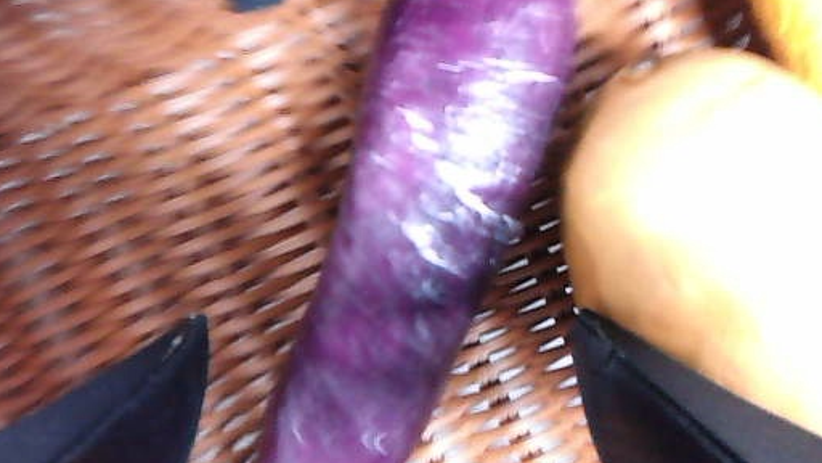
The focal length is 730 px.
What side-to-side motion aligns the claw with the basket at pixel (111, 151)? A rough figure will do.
6 centimeters to the left
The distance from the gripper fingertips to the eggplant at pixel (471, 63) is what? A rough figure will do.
roughly 5 centimeters
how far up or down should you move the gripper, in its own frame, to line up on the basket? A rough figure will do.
2 centimeters up
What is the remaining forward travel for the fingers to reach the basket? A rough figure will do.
roughly 4 centimeters
